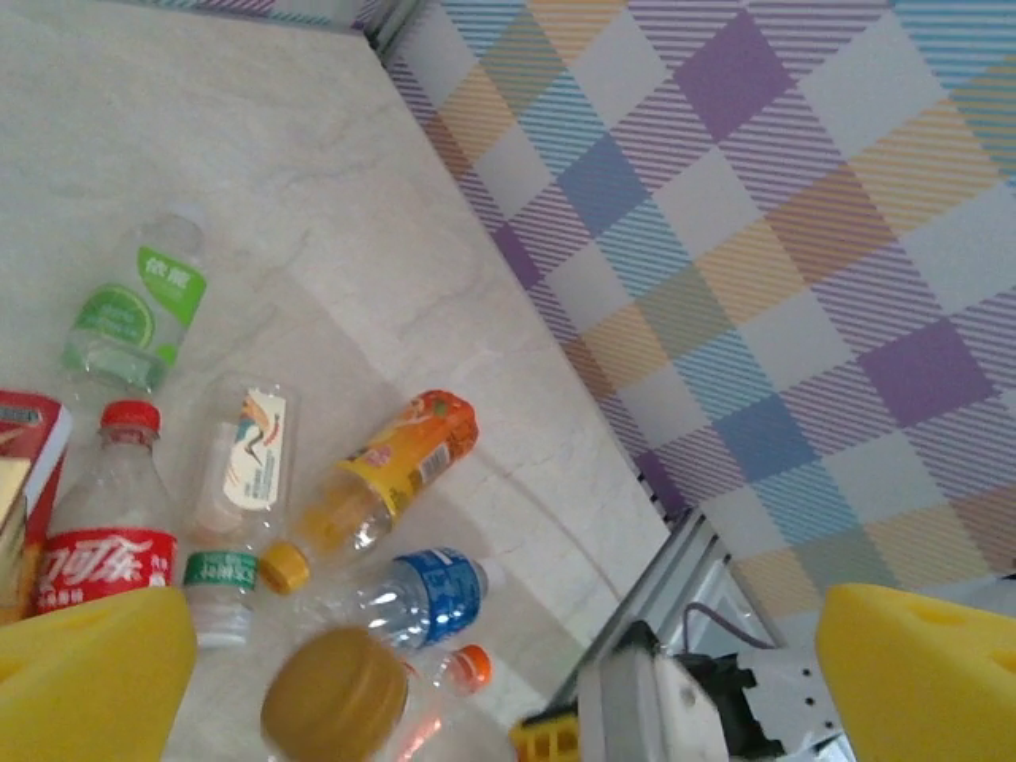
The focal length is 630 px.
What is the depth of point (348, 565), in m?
0.444
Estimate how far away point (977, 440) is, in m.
0.603
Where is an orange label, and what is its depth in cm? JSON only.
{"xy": [432, 435], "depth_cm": 47.6}
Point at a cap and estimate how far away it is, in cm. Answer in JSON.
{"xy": [283, 567], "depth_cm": 37.8}
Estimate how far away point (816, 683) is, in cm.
42.5
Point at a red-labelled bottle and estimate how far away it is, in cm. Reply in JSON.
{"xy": [111, 543], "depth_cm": 30.9}
